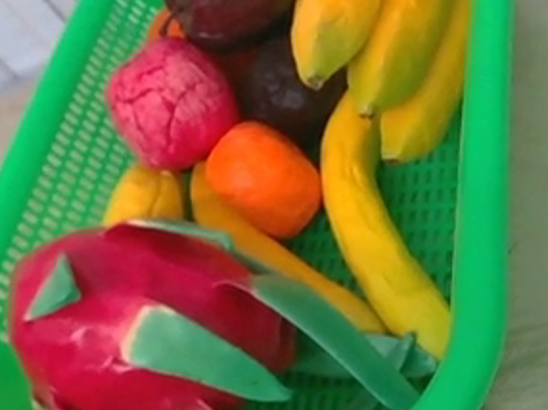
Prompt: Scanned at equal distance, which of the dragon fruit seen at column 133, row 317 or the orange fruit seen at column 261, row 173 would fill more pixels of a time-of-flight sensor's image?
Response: the dragon fruit

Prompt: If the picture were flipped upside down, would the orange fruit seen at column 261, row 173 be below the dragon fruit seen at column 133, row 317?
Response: yes

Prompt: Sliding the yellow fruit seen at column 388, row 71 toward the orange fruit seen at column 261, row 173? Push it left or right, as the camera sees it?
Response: left

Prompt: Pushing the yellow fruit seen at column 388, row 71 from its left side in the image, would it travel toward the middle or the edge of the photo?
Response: the edge

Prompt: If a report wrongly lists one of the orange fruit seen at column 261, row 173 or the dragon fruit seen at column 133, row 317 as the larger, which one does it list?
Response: the orange fruit

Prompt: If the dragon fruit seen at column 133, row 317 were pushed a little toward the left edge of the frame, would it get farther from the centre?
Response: yes

